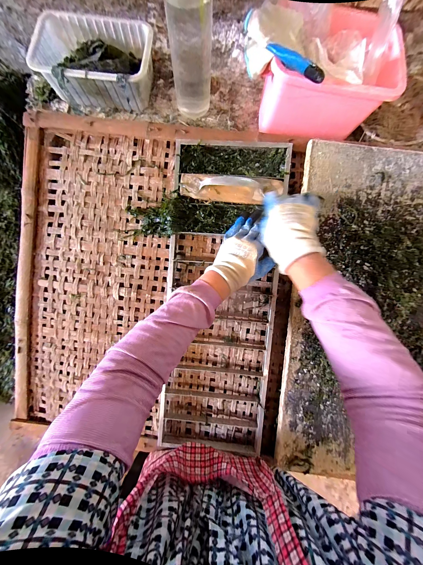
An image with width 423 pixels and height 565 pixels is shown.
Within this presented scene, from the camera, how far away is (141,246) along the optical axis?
45.3 centimetres

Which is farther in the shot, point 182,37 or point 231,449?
point 231,449

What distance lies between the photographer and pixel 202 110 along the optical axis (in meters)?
0.498

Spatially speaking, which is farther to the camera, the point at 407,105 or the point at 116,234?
the point at 407,105

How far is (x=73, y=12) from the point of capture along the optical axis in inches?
17.36

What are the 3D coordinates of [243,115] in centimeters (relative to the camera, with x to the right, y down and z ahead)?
(8.9, -45.8, 52.2)

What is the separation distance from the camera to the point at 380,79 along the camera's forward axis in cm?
39.8

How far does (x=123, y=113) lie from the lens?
50.1 centimetres

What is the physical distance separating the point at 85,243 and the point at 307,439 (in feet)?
2.267

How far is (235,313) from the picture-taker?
45.4cm

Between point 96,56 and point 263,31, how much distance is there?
1.258 ft

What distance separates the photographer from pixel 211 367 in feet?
1.523

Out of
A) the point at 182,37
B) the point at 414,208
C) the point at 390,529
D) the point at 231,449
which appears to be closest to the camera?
the point at 390,529

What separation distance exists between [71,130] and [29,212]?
0.717ft

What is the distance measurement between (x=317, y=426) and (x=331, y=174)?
1.820 feet

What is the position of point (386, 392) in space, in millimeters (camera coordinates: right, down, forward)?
(195, 123, 211)

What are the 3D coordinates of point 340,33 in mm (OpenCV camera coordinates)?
(266, -511, 391)

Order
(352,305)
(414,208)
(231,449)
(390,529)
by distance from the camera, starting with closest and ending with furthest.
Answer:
(390,529), (352,305), (414,208), (231,449)

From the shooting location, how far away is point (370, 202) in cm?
40.3

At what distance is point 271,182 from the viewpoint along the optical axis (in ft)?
1.306

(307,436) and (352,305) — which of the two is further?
(307,436)

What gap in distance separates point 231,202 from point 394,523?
0.452 m

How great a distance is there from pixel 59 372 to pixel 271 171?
27.67 inches
